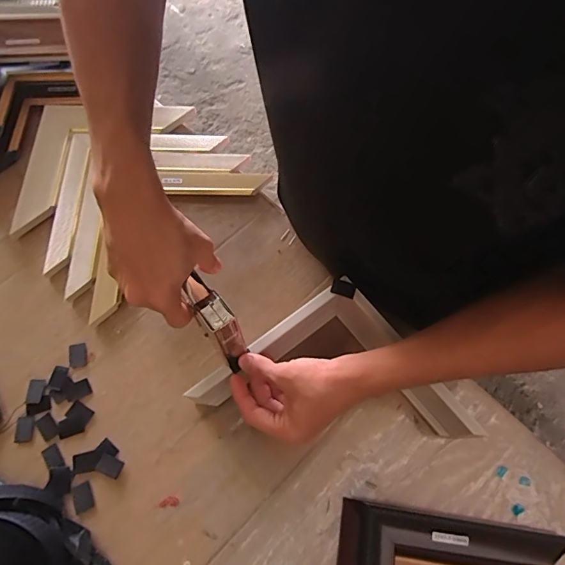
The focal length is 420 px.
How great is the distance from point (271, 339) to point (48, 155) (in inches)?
15.20

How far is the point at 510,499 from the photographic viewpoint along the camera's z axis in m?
0.43

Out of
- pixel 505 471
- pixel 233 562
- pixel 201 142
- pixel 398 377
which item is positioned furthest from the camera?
pixel 201 142

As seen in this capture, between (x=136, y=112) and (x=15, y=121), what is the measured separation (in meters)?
0.35

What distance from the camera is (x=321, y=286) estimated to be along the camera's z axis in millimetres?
503

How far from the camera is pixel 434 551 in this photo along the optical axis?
0.39 meters

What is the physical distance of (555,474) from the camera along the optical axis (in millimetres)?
433

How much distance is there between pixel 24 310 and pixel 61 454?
0.17 m

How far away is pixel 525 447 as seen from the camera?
44.5cm

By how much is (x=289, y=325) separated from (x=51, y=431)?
10.49 inches

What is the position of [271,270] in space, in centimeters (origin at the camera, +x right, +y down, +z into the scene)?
(-1.4, -1.5, 51.1)

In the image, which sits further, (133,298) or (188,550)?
(188,550)

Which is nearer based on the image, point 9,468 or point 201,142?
point 9,468

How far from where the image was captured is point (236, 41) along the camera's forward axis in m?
1.79

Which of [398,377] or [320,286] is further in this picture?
[320,286]

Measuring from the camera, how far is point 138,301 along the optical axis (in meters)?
0.34

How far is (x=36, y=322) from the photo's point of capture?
47.5cm

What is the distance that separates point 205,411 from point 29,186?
355 mm

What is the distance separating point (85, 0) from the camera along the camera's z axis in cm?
29.8

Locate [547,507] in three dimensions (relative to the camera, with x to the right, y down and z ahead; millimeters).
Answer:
(268, 227, 422)

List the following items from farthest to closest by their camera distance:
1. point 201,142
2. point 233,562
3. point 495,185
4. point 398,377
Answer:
point 201,142 → point 233,562 → point 398,377 → point 495,185

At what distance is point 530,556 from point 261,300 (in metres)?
0.36

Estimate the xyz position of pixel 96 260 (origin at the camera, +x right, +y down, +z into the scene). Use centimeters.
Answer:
(-21.5, -2.6, 48.4)
